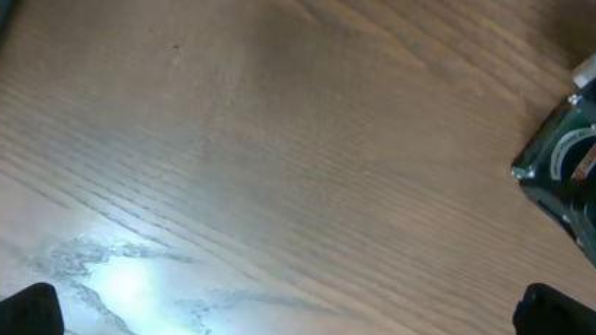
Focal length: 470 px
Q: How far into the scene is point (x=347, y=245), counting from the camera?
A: 33.9 centimeters.
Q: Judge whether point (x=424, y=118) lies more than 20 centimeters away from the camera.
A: Yes.
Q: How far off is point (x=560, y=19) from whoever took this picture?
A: Around 34.9 centimeters.
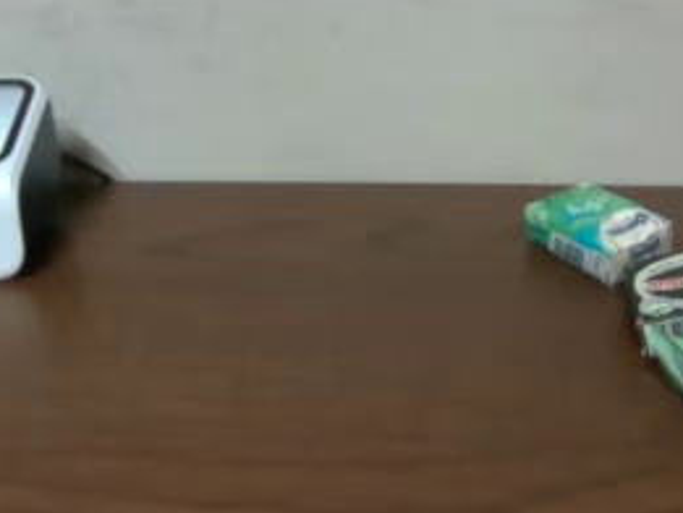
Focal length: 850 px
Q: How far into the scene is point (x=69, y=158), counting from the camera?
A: 62.1 centimeters.
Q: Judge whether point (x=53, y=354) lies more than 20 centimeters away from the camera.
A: Yes.
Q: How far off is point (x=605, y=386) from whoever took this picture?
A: Around 41.2 centimeters.
